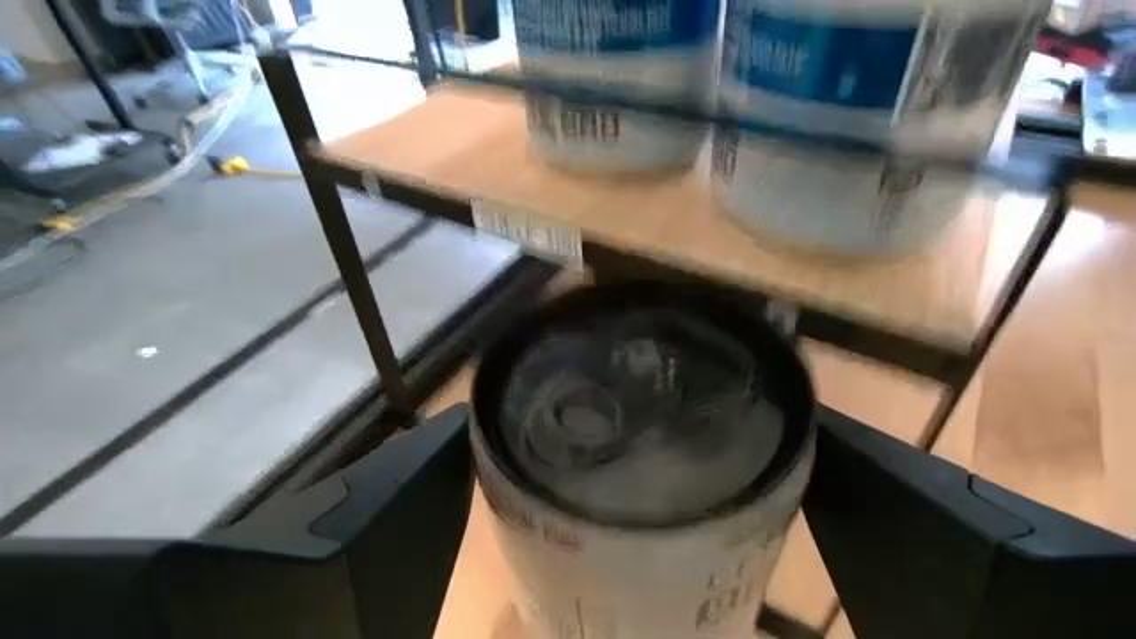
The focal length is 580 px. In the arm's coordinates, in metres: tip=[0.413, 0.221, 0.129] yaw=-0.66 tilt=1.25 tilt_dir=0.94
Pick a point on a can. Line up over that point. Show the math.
Can: pixel (625, 575)
Going straight down, the gripper lands at: (626, 426)
Offset right in the image ≈ -0.002 m
Offset up in the image ≈ -0.031 m
Image right, in the arm's axes = (cos(yaw), sin(yaw)) = (cos(-0.66), sin(-0.66)) = (0.790, -0.613)
Image up, in the arm's axes = (-sin(yaw), cos(yaw)) = (0.613, 0.790)
Move = offset right × image right + offset up × image up = -0.002 × (0.790, -0.613) + (-0.031) × (0.613, 0.790) = (-0.021, -0.023) m
Goal = tip + move = (0.413, 0.221) + (-0.021, -0.023) = (0.392, 0.198) m
Distance to move = √((-0.021)² + (-0.023)²) = 0.031 m
Already lined up (within 0.02 m)? 0.031 ≥ 0.02, so no
